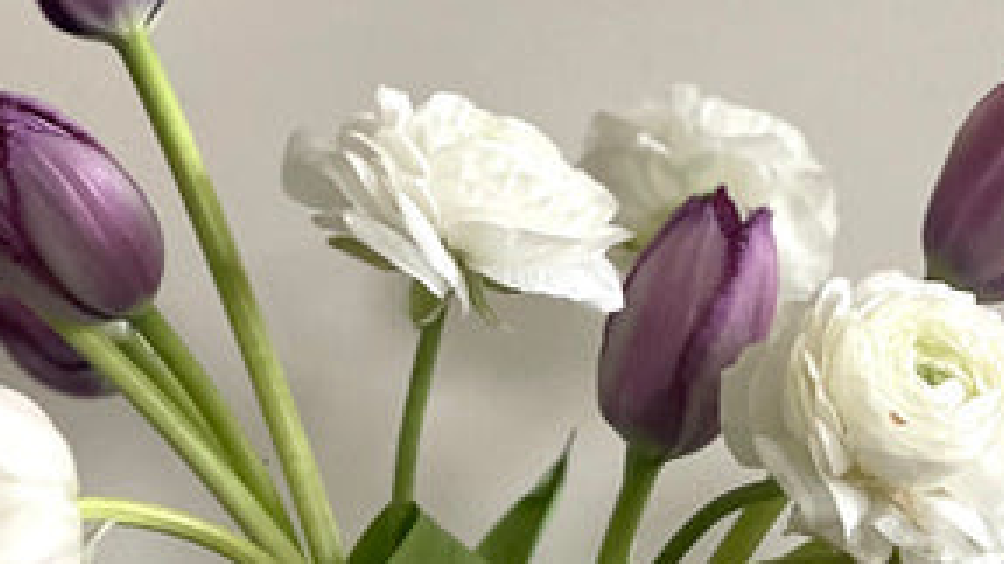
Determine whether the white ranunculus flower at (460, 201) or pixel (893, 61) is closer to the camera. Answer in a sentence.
The white ranunculus flower at (460, 201) is the nearer one.

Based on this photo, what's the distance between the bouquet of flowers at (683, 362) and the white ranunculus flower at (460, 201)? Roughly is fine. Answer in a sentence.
The distance is about 6 cm.

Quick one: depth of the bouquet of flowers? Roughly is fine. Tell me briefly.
81 cm, roughly.

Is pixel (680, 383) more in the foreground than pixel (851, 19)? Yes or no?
Yes

